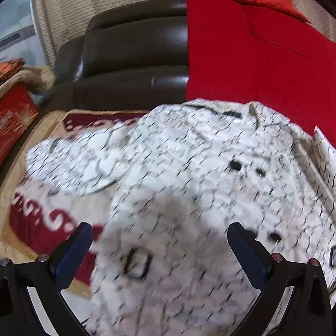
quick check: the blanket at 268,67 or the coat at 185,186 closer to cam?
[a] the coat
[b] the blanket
a
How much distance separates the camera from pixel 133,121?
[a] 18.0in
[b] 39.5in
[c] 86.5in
a
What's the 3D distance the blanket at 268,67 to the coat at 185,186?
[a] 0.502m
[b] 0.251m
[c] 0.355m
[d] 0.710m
a
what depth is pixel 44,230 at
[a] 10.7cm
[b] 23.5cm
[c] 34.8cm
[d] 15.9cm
b
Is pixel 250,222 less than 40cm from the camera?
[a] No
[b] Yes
b
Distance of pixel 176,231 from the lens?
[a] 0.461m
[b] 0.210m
b
